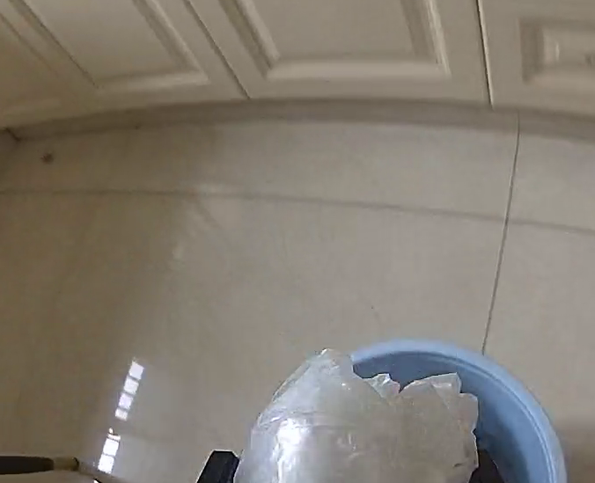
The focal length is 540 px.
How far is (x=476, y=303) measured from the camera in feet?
2.17

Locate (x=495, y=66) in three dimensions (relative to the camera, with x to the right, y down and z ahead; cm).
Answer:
(25.2, -23.6, 65.2)

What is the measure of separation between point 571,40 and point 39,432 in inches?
38.44

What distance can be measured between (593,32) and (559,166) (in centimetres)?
23.1

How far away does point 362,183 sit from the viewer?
0.81 m

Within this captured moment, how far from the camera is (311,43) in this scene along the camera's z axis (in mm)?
736

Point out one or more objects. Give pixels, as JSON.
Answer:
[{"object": "blue bin", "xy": [525, 440]}]

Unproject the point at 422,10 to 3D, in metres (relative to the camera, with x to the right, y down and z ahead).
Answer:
(0.146, -0.290, 0.614)

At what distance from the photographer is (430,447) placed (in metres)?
0.11

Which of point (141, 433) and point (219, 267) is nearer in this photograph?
point (141, 433)

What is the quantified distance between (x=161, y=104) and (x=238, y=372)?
52.9 centimetres

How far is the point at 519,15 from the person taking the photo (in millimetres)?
562

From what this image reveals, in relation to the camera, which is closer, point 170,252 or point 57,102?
point 170,252

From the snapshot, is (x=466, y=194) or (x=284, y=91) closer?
(x=466, y=194)

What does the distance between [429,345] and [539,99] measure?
0.45 m

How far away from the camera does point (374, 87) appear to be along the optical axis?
0.78m

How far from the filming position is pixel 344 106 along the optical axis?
2.834ft

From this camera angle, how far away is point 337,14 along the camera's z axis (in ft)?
2.19
